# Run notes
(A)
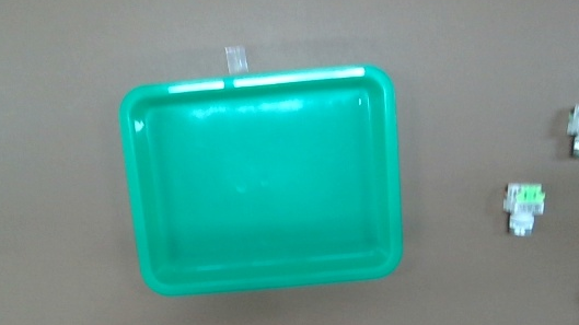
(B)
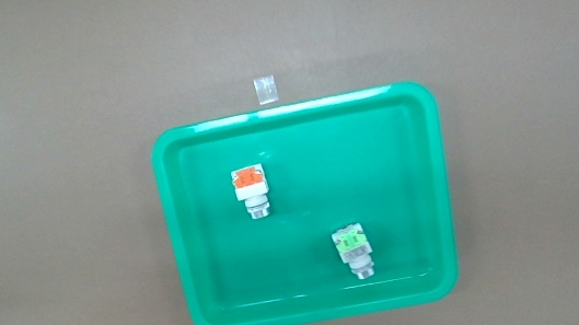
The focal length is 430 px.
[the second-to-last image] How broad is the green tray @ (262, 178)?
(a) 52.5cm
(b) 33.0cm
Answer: (b) 33.0cm
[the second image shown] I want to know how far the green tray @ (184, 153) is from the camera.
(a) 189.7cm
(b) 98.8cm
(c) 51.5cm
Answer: (c) 51.5cm
